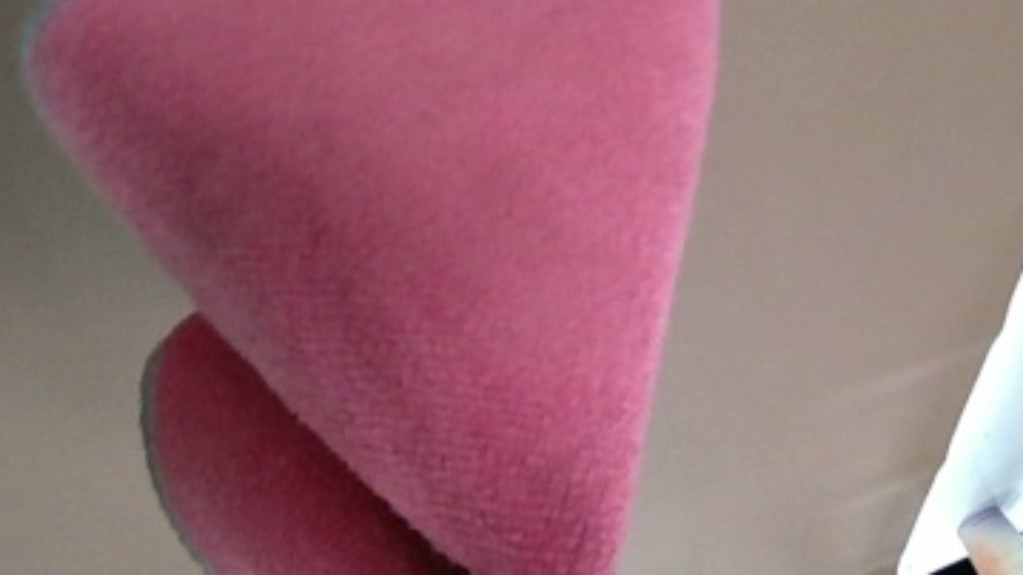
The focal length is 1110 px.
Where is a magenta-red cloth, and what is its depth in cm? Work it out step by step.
Position in the image: (394, 103)
Edge pixels: (157, 357), (690, 191)
Size in pixels = √((690 − 157)² + (357 − 191)²) = 558 px
Physical size ≈ 9.0 cm
Depth = focal length × physical size ÷ size in pixels = 1110 × 9.0 ÷ 558 = 17.9 cm
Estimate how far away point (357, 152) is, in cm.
16.1
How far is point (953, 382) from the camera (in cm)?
84.1
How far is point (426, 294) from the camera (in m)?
0.154
